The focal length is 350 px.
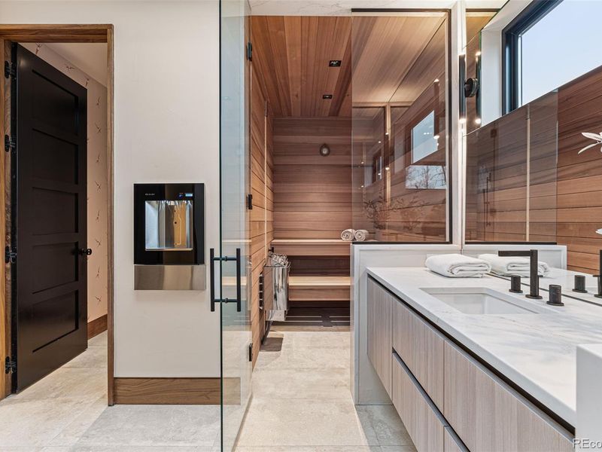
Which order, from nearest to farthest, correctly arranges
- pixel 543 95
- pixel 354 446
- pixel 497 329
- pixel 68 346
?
pixel 497 329 < pixel 543 95 < pixel 354 446 < pixel 68 346

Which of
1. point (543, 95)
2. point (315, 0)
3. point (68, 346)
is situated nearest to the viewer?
point (543, 95)

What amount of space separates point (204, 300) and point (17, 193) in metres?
1.45

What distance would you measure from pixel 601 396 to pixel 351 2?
2.46 meters

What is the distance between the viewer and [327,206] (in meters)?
4.71

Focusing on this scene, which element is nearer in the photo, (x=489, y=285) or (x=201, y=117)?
(x=489, y=285)

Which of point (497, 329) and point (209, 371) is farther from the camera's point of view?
point (209, 371)

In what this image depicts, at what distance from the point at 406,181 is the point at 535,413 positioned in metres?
1.89

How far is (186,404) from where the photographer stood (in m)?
2.28

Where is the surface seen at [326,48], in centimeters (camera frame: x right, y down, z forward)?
(21, -144, 284)

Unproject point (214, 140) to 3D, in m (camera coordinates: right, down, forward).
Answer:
(-0.57, -0.56, 2.31)

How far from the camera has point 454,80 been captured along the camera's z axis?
2.31 metres

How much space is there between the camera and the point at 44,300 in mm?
2617

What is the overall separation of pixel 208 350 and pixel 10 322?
1.36 m

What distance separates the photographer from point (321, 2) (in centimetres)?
224

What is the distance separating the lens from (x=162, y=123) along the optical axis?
2309mm

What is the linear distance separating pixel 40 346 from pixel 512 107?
11.2 ft

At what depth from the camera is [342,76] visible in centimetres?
334

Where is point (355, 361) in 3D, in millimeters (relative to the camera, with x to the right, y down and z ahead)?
(357, 889, 2290)

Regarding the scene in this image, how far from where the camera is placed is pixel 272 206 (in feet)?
15.1

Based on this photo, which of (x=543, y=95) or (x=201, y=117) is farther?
(x=201, y=117)

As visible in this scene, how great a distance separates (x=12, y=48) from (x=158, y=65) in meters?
1.01

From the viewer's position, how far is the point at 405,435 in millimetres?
1893
